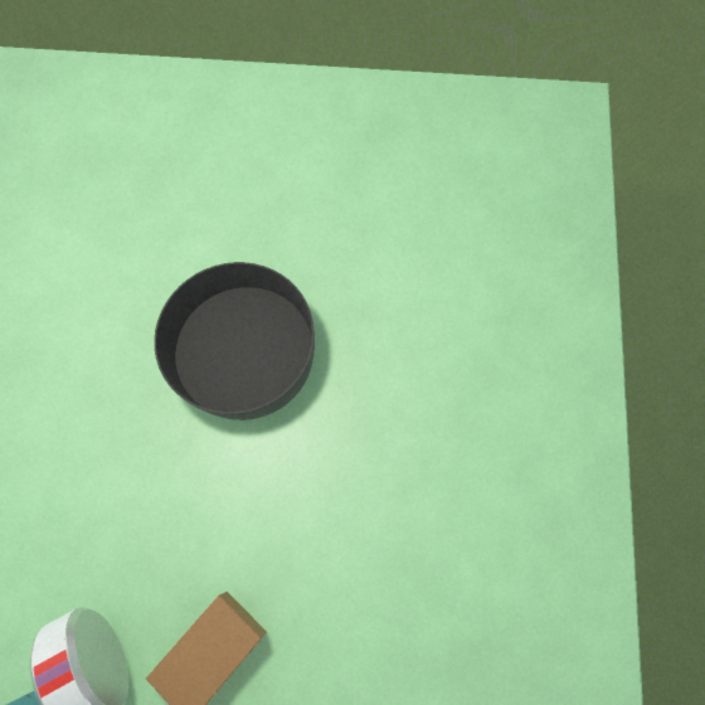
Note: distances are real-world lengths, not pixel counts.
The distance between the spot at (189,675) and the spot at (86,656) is 8.0 centimetres.
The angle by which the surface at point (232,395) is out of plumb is 90 degrees.
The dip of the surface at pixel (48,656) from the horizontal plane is 25 degrees.
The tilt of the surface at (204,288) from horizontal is 85 degrees.
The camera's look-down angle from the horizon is 73 degrees.
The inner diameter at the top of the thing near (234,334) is 14.0 centimetres.
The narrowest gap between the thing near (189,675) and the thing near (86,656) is 1.9 centimetres.
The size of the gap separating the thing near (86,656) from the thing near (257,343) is 18.1 centimetres.
